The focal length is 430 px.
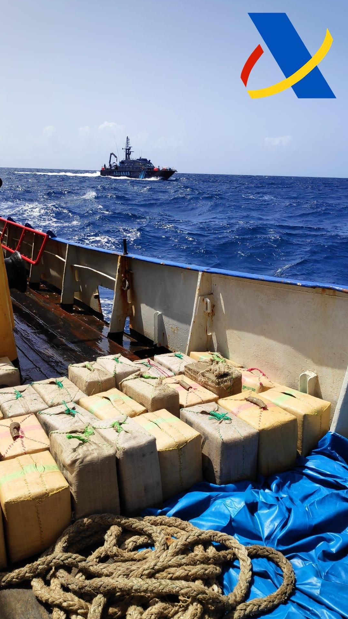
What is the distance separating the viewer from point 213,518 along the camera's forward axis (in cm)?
293

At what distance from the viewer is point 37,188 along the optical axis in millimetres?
63426

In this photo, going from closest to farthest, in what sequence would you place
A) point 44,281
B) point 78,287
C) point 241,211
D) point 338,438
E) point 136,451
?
1. point 136,451
2. point 338,438
3. point 78,287
4. point 44,281
5. point 241,211

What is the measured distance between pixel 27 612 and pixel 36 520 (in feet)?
1.48

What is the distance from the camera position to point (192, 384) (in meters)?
4.04

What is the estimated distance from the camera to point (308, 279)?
679 inches

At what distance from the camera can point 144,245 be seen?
958 inches

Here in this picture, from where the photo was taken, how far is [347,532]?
9.60 feet

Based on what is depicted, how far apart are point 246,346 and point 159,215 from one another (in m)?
33.8

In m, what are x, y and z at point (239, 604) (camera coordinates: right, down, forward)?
(0.36, 1.62, 2.35)

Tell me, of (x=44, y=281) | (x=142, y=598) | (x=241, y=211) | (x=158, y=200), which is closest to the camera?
(x=142, y=598)

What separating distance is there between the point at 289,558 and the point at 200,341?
3.02 metres

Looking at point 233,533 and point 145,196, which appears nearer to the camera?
point 233,533

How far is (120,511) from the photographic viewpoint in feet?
9.78

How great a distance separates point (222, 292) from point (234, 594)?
3342 millimetres

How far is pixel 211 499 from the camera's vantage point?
3.08 metres

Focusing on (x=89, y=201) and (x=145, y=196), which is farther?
(x=145, y=196)

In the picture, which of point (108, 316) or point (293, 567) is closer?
point (293, 567)

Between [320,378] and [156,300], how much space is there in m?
2.84

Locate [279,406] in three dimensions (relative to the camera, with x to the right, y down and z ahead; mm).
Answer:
(932, 859, 3786)

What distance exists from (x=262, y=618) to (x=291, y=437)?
4.67ft

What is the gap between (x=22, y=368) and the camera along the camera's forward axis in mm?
5410

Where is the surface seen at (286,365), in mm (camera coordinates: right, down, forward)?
(1176, 581, 4469)
